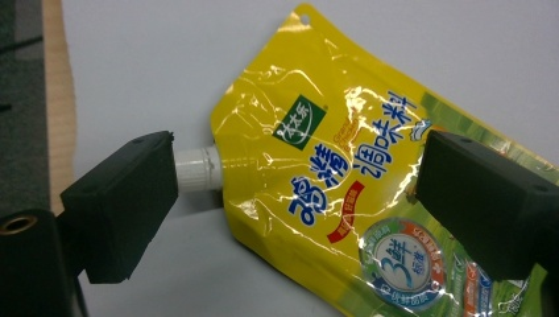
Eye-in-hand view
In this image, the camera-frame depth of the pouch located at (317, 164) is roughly 15.4 cm.
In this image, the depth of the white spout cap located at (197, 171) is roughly 13.3 cm.
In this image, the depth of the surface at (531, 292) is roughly 13.8 cm.
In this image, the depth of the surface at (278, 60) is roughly 17.4 cm.
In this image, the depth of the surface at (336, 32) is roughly 18.9 cm.
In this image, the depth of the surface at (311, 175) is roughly 15.1 cm.
